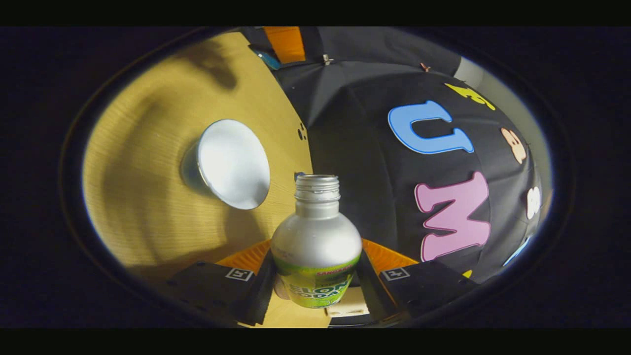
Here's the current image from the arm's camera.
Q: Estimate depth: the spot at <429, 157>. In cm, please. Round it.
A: 43 centimetres, roughly.
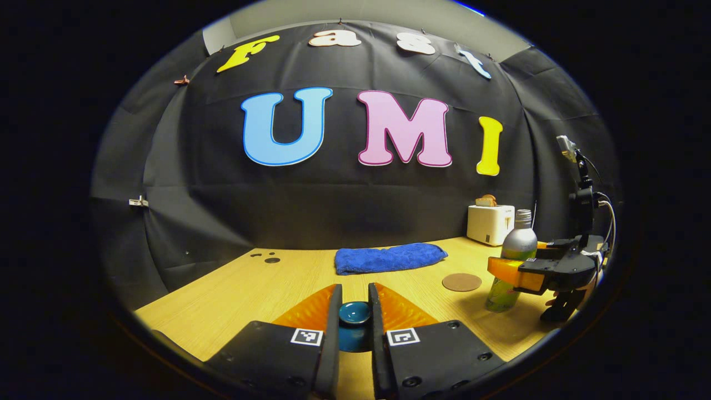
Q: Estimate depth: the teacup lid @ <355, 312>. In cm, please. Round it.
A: 10 centimetres, roughly.
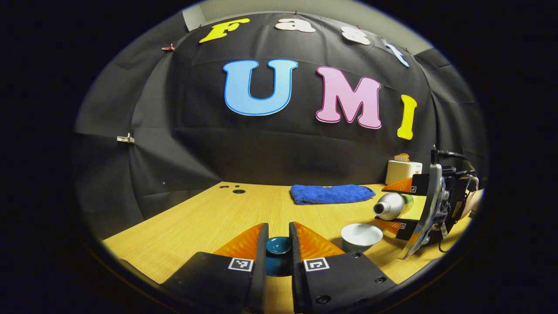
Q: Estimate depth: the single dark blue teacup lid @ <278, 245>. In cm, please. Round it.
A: 10 centimetres, roughly.
